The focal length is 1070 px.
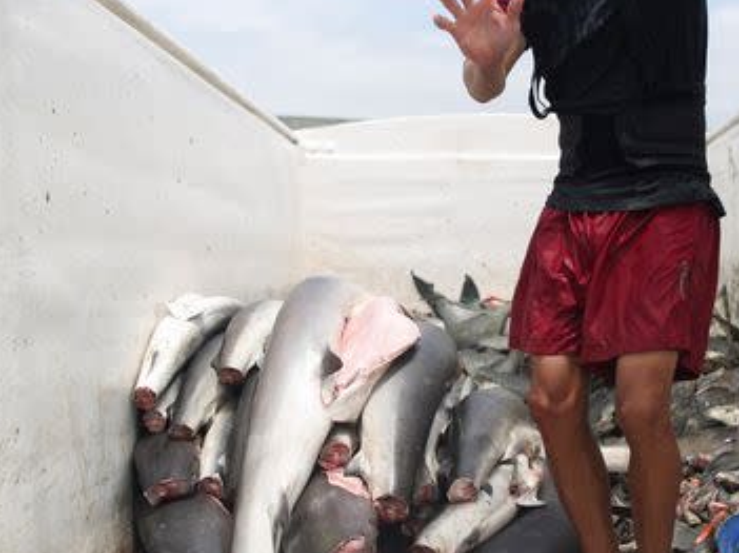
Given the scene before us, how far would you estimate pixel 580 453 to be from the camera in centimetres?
250

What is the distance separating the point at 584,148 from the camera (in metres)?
2.59

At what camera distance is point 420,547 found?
2.58 m

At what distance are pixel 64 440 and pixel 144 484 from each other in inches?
18.6

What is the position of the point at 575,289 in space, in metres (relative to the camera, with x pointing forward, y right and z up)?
(2.54, 0.50, -0.03)

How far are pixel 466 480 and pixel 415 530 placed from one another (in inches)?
7.3

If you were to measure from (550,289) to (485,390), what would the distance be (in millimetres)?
784

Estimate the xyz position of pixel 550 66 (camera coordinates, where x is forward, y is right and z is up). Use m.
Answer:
(2.61, 0.45, 0.52)

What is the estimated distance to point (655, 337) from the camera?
2352mm

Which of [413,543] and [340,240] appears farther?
[340,240]

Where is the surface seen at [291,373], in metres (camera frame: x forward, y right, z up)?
(2.97, -0.21, -0.27)

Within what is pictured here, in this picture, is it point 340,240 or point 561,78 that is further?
point 340,240

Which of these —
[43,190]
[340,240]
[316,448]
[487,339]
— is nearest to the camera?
[43,190]

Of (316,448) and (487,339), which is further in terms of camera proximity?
(487,339)

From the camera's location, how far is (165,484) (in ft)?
9.10

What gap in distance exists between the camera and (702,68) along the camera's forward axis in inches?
98.8

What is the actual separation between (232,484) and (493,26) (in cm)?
137

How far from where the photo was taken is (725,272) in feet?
15.4

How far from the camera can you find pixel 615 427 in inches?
144

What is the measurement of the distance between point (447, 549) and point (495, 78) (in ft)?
3.80

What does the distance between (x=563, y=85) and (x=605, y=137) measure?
171 millimetres

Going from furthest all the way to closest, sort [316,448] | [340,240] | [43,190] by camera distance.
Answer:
[340,240], [316,448], [43,190]

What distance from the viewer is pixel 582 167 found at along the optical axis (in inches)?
102
